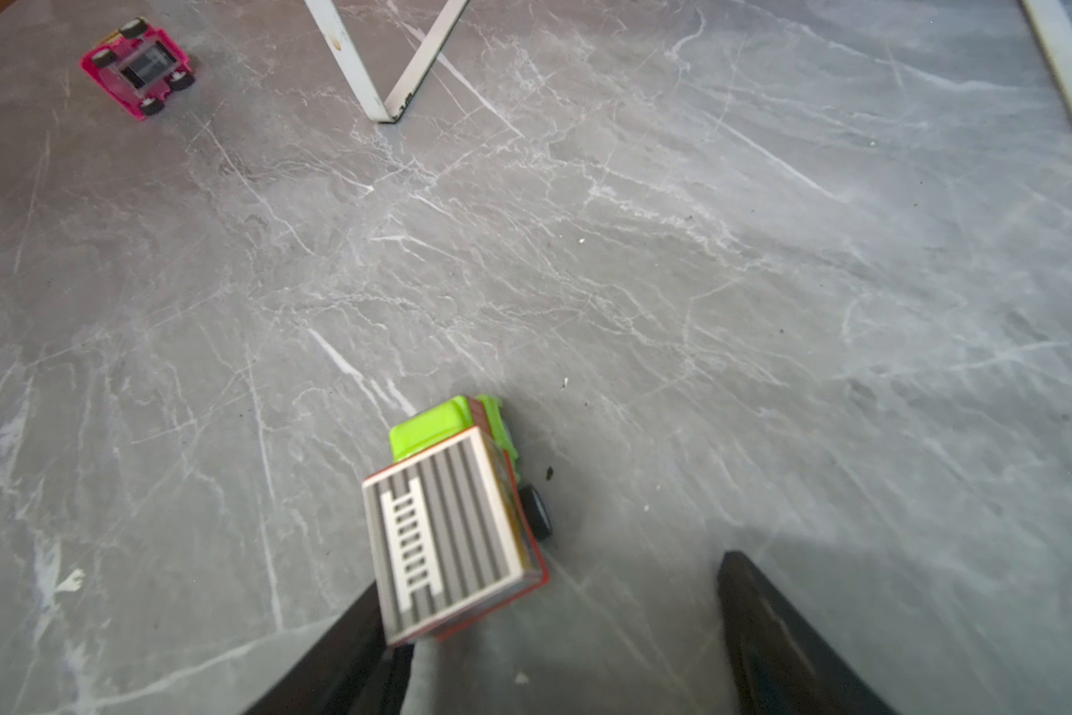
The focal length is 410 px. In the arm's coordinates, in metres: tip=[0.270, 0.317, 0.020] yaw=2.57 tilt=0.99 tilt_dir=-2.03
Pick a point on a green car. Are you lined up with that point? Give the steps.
Green car: at (449, 524)
Where the gripper would land if lowered vertically: (570, 574)
Gap right in the image ≈ -0.018 m
Gap up in the image ≈ 0.008 m
Image right, in the arm's axes = (cos(yaw), sin(yaw)) = (cos(2.57), sin(2.57)) = (-0.841, 0.541)
Image up, in the arm's axes = (-sin(yaw), cos(yaw)) = (-0.541, -0.841)
Move = gap right * image right + gap up * image up = -0.018 * (-0.841, 0.541) + 0.008 * (-0.541, -0.841) = (0.011, -0.016) m
Target = tip + move = (0.270, 0.317) + (0.011, -0.016) = (0.281, 0.301) m
Length of the move = sqrt(0.011^2 + (-0.016)^2) = 0.019 m
Lined up (within 0.02 m)? 0.019 < 0.02, so yes
